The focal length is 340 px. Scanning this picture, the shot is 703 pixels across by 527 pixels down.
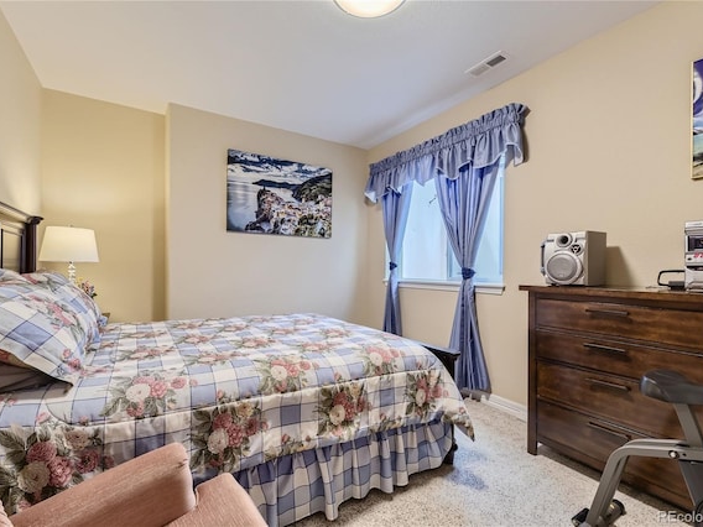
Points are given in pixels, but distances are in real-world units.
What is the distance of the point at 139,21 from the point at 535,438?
3444 mm

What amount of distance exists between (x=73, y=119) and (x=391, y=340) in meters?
3.34

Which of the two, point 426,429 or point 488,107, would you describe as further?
point 488,107

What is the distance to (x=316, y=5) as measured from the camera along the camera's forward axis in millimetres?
1957

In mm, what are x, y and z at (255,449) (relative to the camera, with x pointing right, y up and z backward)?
(-365, -706, -1296)

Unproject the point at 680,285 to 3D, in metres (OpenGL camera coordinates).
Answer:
(1.52, -0.10, -1.64)

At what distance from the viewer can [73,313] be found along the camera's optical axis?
1467 millimetres

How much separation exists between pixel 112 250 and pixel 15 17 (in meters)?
1.77

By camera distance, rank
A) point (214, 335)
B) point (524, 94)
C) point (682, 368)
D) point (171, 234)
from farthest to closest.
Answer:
point (171, 234) > point (524, 94) > point (214, 335) > point (682, 368)

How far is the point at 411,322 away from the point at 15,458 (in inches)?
122

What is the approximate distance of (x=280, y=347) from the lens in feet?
5.65

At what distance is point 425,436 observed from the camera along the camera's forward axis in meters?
1.81

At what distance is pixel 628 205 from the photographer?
2.08 metres

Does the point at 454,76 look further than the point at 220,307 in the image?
No

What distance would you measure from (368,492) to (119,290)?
2834mm

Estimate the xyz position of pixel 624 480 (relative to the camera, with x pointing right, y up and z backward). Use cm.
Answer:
(132, -105, -171)

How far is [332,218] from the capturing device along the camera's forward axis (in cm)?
403

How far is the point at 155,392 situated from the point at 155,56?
2.41 meters

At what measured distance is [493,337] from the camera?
2.79m

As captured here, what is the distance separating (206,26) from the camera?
212 centimetres

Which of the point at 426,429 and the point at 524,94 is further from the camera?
the point at 524,94

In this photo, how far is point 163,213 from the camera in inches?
132

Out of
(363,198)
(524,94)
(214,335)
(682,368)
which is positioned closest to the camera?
(682,368)
